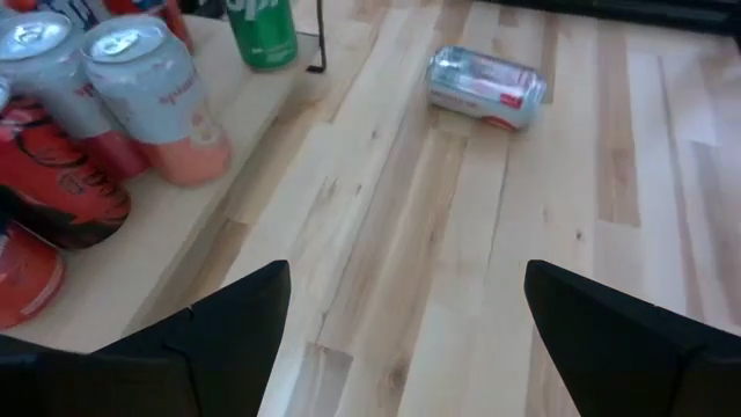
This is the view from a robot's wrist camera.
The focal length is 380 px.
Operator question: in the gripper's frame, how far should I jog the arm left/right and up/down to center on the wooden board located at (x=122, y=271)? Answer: To center the wooden board located at (x=122, y=271) on the tool axis, the gripper moves 0.201 meters to the left and 0.083 meters down.
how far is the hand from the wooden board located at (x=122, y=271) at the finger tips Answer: approx 0.265 meters
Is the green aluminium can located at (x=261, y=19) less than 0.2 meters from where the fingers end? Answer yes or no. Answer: no
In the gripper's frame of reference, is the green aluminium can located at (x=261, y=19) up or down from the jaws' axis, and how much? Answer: The up/down offset of the green aluminium can located at (x=261, y=19) from the tool axis, in the gripper's own frame, is 0.107 meters up.
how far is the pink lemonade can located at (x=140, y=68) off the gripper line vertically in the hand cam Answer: Roughly 0.060 meters up.
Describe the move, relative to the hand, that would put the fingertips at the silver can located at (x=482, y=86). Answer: 0.102 meters to the right, 0.044 meters up and 0.317 meters forward from the fingertips.
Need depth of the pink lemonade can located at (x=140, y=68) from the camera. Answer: Estimated at 0.232 meters.
